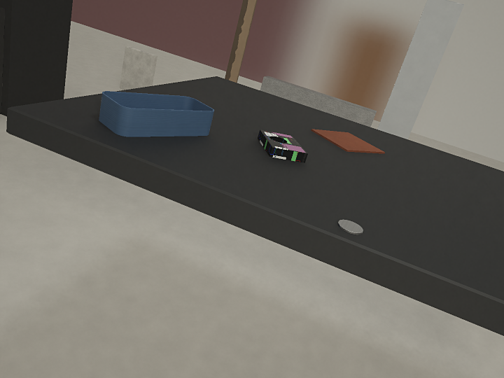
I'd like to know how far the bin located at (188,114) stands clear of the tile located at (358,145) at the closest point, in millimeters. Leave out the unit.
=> 217
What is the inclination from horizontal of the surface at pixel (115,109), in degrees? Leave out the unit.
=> 90
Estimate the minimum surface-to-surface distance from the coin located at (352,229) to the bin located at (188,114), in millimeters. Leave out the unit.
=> 216
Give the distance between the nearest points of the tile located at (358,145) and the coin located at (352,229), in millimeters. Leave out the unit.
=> 259
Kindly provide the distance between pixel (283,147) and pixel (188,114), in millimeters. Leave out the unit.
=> 122
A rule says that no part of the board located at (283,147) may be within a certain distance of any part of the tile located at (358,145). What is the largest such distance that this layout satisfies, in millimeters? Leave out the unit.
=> 100
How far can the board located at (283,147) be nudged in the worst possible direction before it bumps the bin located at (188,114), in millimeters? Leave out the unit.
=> 70
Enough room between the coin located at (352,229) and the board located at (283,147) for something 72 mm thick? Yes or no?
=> yes
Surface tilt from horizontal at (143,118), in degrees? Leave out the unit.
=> 90
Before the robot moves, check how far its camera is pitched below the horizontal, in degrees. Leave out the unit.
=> 22
